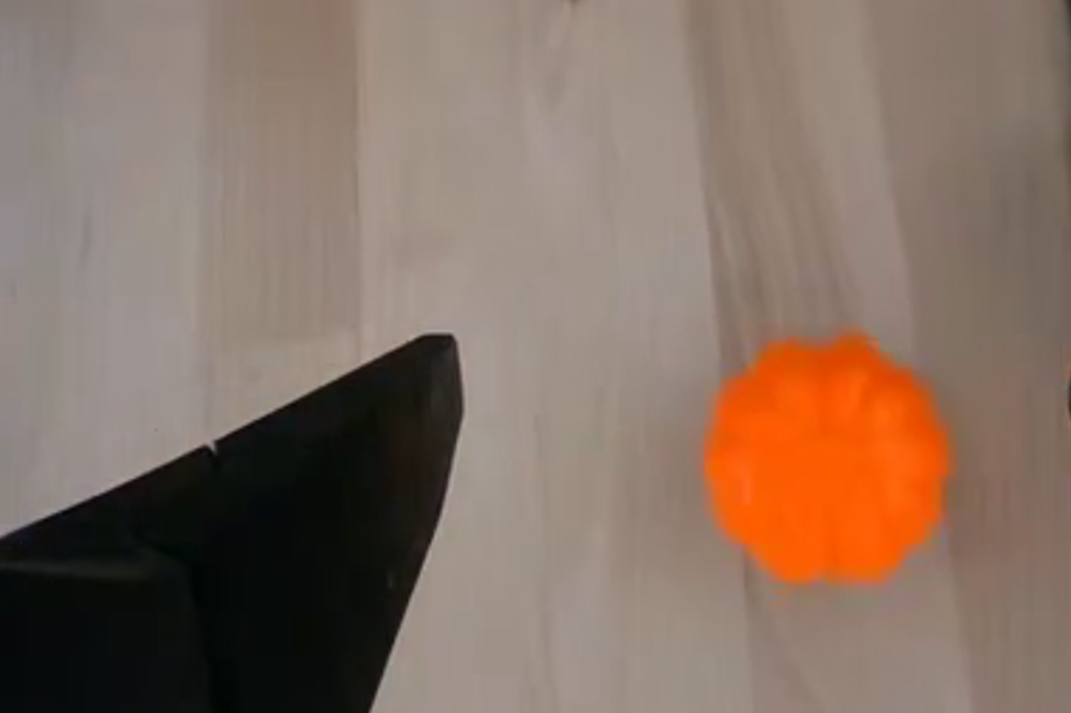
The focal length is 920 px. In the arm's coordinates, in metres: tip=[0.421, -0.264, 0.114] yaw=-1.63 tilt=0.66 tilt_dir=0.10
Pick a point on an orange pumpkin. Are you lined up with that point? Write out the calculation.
Orange pumpkin: at (827, 460)
Going straight down, the gripper lands at: (763, 436)
Gap right in the picture ≈ 0.012 m
Gap up in the picture ≈ -0.005 m
Picture right, in the arm's axes = (cos(yaw), sin(yaw)) = (cos(-1.63), sin(-1.63)) = (-0.059, -0.998)
Picture up, in the arm's axes = (-sin(yaw), cos(yaw)) = (0.998, -0.059)
Move = gap right × picture right + gap up × picture up = 0.012 × (-0.059, -0.998) + (-0.005) × (0.998, -0.059) = (-0.006, -0.012) m
New position = tip + move = (0.421, -0.264) + (-0.006, -0.012) = (0.415, -0.276) m
Length of the move = √((-0.006)² + (-0.012)²) = 0.013 m
Lined up (within 0.02 m)? 0.013 < 0.02, so yes
